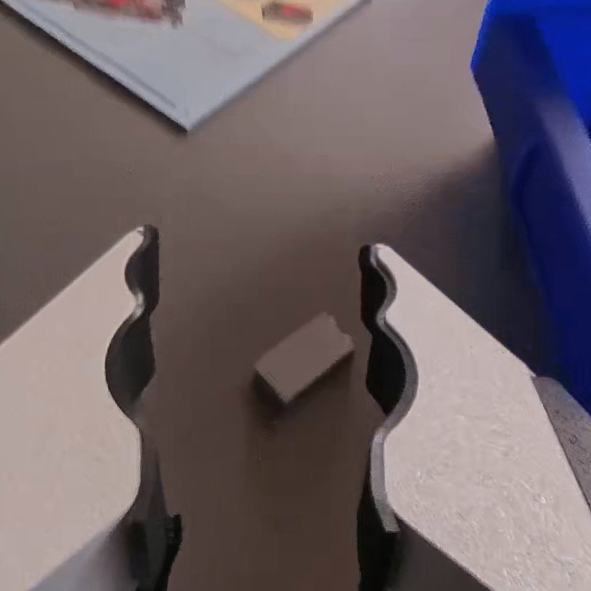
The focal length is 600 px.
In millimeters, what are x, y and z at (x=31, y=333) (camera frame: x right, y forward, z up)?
(-44, 98, -7)

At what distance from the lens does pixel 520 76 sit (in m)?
0.195

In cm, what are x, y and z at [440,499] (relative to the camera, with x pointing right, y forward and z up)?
(1.8, 7.5, -2.5)

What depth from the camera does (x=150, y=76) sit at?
0.266 m

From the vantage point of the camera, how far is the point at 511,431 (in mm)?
85

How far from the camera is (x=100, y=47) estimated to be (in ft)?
0.905

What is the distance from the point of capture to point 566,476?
3.12 inches

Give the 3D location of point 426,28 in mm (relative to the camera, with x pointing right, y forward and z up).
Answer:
(60, 288, 124)

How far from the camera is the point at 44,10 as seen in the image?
0.290 m

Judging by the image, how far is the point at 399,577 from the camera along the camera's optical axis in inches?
2.85

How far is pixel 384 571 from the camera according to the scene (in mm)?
74

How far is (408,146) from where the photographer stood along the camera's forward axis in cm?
24.8
